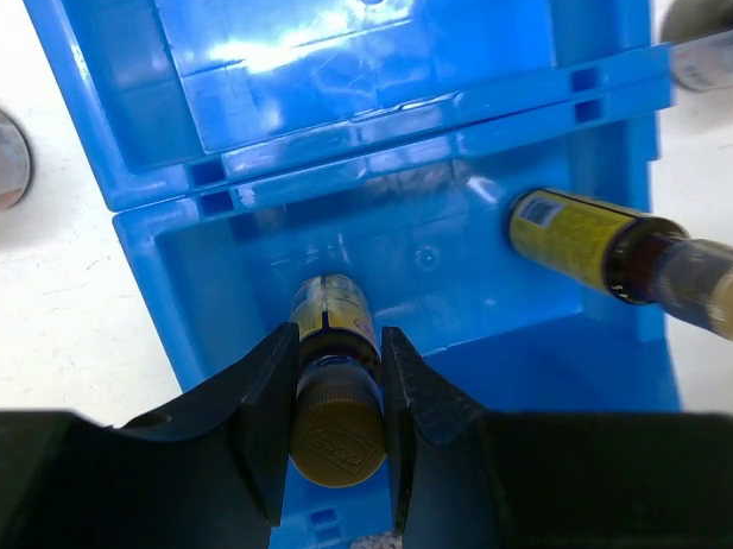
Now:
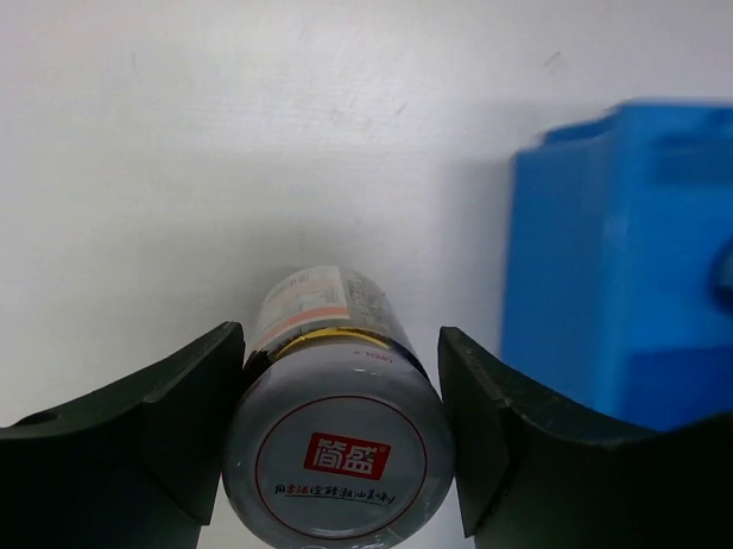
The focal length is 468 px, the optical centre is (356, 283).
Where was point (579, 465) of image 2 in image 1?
on the gripper
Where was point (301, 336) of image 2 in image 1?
moved
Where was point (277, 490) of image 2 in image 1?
moved
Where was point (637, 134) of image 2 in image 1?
out of view
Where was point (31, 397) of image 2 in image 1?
out of view
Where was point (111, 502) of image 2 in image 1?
on the gripper
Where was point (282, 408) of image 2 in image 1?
moved
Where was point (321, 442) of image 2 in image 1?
moved
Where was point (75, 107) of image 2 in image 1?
out of view
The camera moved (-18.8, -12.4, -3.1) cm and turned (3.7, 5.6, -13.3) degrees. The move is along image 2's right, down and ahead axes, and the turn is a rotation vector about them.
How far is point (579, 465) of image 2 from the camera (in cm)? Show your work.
Same point in image 1: it moves with the camera, so can't triangulate
Estimated depth ≈ 5.4 cm
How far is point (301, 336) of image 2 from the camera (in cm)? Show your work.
Same point in image 1: it moved, so can't triangulate
Estimated depth ≈ 11.7 cm
